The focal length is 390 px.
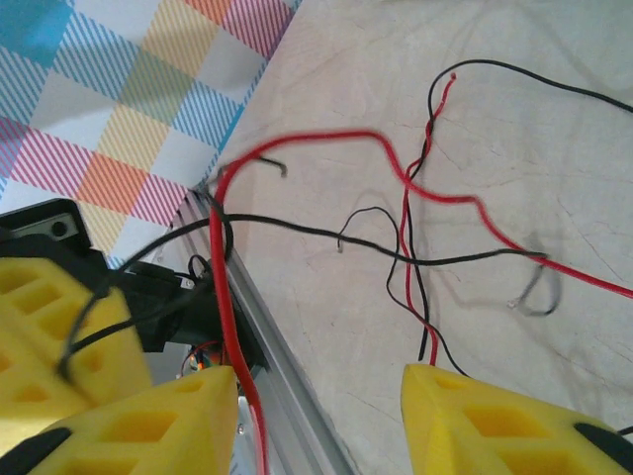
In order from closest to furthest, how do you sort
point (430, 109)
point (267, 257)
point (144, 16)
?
point (430, 109) < point (267, 257) < point (144, 16)

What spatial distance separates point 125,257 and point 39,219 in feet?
2.019

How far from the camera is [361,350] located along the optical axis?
0.307 metres

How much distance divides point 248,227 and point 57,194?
0.342m

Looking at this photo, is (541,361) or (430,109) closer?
(541,361)

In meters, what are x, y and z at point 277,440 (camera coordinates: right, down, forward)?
(-0.031, 0.181, 0.347)

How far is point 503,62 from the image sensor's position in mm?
283

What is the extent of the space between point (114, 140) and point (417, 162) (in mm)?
500

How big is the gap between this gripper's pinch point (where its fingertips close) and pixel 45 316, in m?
0.071

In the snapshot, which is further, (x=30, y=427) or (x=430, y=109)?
(x=430, y=109)

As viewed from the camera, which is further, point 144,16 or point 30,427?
point 144,16

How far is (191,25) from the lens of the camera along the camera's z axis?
577mm

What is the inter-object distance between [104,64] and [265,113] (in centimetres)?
24.1

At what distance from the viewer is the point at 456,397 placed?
0.073 meters

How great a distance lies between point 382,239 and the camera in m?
0.324

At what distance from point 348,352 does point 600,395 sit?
0.170 meters

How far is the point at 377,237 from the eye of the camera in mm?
328

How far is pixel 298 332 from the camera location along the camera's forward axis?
1.212 feet

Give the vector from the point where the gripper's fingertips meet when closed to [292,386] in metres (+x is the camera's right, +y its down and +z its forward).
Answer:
(-0.019, 0.099, 0.260)

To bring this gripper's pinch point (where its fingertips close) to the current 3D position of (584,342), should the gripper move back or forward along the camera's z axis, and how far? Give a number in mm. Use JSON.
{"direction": "forward", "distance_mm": 107}

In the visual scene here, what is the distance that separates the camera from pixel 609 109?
221mm

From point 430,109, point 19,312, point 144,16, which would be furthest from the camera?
point 144,16

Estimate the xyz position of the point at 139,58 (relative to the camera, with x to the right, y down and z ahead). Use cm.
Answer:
(-25.4, -26.6, 56.9)

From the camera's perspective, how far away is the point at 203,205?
2.136ft

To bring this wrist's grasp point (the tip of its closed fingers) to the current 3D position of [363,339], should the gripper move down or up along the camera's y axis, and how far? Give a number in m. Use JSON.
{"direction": "down", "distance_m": 0.045}

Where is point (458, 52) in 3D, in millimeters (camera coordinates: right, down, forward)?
(121, -154, 319)

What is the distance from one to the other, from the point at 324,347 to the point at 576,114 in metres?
0.249
